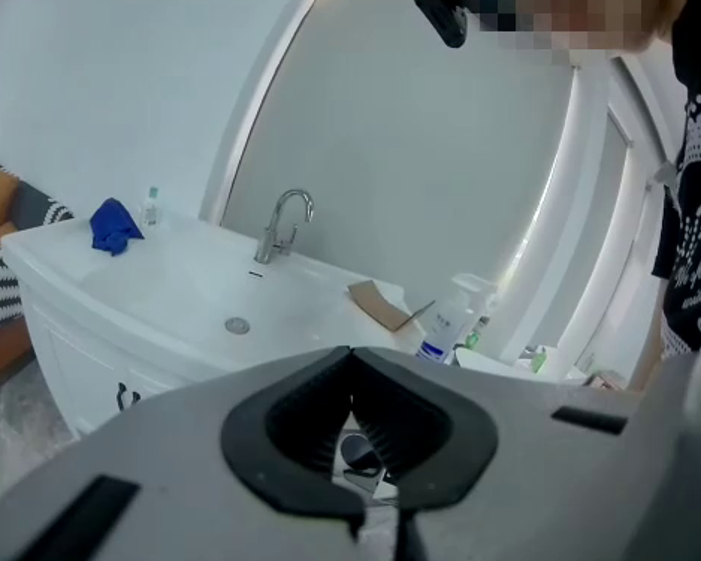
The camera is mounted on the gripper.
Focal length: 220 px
1. Is the chrome faucet located at (266,247) out past 40 inches from the camera?
[a] No
[b] Yes
a
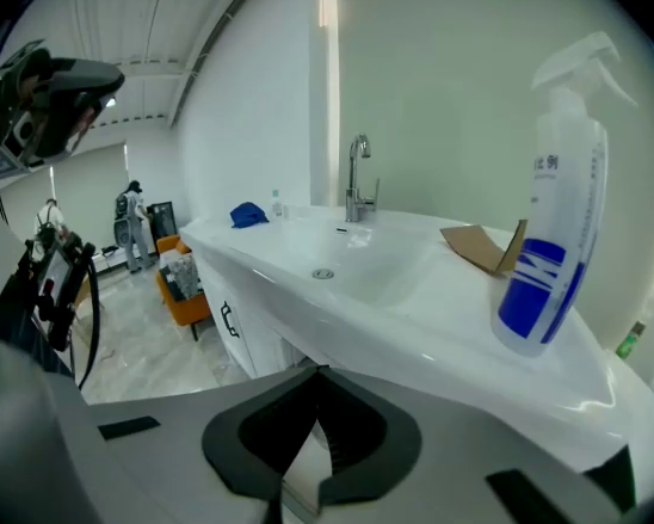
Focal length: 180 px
2. Is the faucet located at (356,179) out past 11 inches from the camera?
[a] No
[b] Yes
b
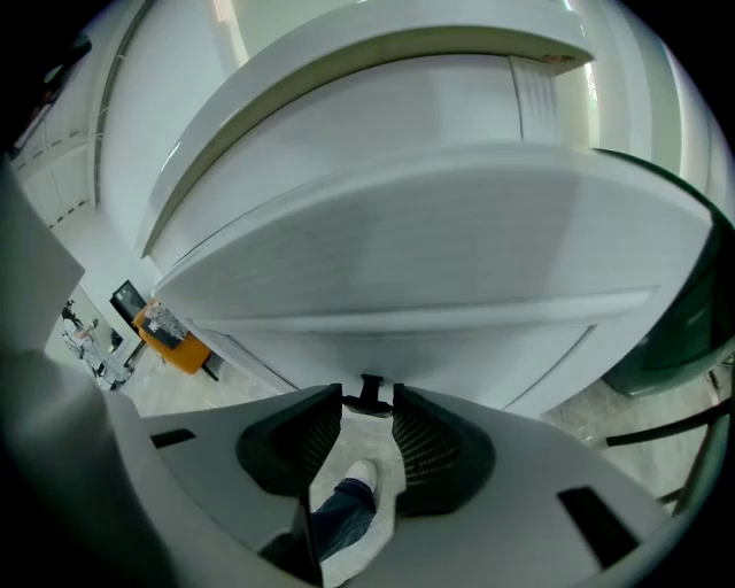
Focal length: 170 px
3. Is the point at (232,196) out past 20 inches from the camera?
[a] No
[b] Yes
a
